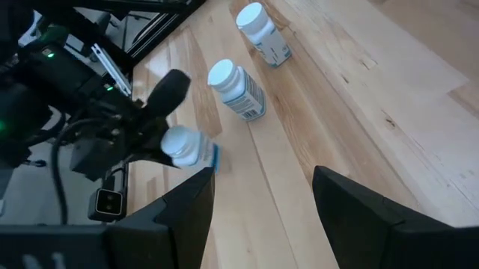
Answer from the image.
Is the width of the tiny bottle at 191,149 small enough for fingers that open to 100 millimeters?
Yes
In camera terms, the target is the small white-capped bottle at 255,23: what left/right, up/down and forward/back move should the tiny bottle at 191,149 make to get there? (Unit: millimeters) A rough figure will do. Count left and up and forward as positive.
(-79, +164, +15)
